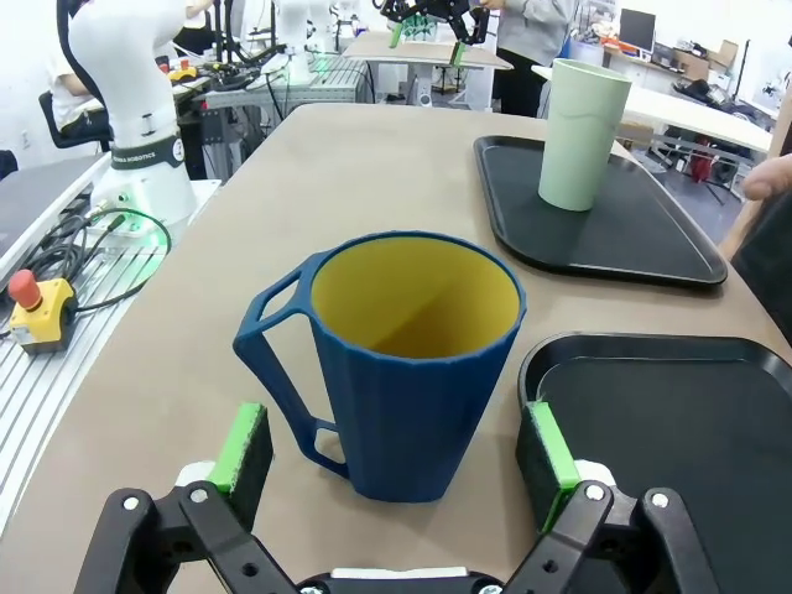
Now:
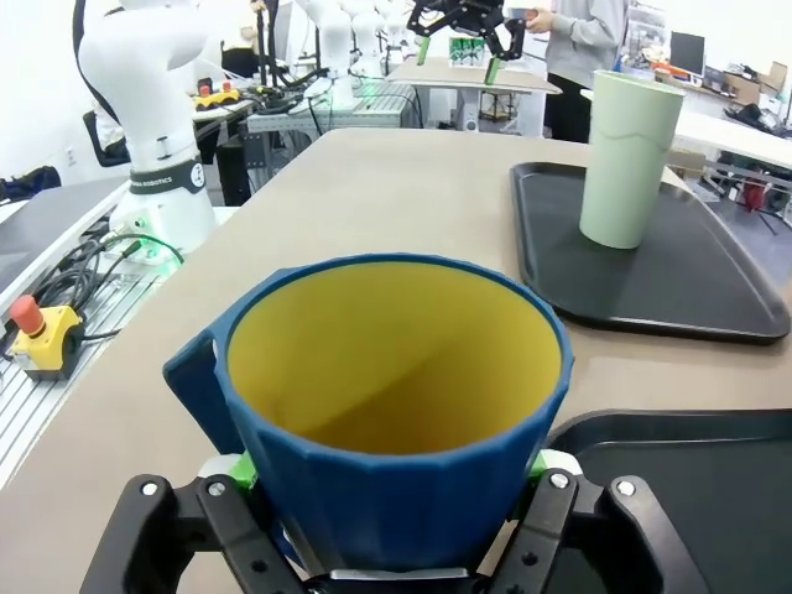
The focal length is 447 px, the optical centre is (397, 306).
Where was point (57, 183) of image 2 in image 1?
[14, 167]
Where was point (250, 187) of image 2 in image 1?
[206, 162]
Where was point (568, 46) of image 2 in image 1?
[520, 22]
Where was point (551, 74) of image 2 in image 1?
[501, 49]
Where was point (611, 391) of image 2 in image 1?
[575, 321]
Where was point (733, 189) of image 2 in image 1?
[680, 161]
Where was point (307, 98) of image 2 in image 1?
[264, 74]
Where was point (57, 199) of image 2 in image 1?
[29, 180]
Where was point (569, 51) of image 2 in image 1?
[521, 27]
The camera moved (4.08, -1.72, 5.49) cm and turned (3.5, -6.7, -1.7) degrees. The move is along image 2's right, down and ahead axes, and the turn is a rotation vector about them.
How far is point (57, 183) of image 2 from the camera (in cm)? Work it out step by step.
Match in image 1: (14, 167)
Lens distortion: too large to triangulate
Estimated depth ≈ 183.5 cm
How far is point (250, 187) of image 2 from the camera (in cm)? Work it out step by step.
Match in image 1: (206, 162)
Lens distortion: too large to triangulate
Estimated depth ≈ 215.9 cm
